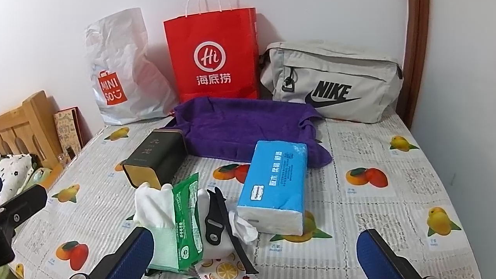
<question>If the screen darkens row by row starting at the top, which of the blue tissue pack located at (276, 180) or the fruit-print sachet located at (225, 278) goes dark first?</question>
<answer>the blue tissue pack</answer>
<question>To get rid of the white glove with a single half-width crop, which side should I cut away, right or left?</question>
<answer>left</answer>
